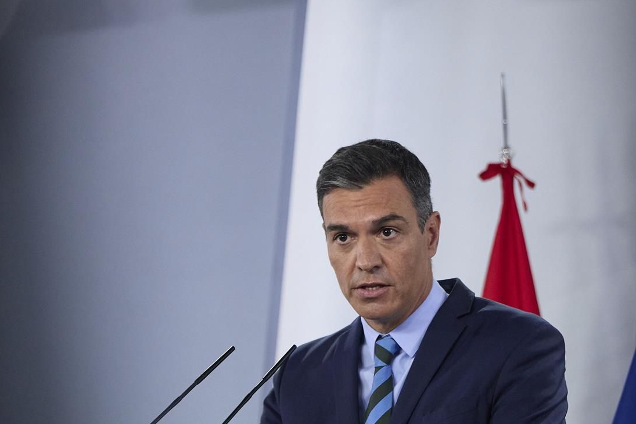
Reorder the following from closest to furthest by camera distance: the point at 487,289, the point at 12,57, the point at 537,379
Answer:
1. the point at 537,379
2. the point at 487,289
3. the point at 12,57

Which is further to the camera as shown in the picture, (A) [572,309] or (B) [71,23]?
(B) [71,23]

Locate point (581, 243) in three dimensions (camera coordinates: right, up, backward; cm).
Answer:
(104, -12, -830)

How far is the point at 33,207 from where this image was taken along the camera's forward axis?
31.0 feet

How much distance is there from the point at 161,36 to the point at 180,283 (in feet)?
3.95

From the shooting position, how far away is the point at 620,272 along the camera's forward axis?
8.10 m

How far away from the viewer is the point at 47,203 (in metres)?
9.44

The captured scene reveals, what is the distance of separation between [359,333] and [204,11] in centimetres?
489

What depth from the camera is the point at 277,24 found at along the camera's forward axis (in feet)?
30.5

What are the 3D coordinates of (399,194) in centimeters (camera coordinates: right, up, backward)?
(18, 4, -476)

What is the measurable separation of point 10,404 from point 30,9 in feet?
6.63

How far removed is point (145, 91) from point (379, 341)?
493cm

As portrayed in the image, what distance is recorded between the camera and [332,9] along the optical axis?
9487 millimetres

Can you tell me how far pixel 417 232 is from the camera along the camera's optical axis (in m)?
4.81

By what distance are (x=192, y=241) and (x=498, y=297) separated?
5.47ft

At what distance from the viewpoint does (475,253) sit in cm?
867

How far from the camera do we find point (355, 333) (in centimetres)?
480

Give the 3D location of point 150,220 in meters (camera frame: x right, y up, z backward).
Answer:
(-0.73, -0.04, -9.25)

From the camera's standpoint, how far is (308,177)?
9.28 m

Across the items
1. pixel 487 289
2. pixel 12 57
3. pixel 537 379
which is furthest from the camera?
pixel 12 57

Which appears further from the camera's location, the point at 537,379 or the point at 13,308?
the point at 13,308

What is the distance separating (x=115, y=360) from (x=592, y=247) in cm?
215

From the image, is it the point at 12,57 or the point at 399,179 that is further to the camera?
the point at 12,57
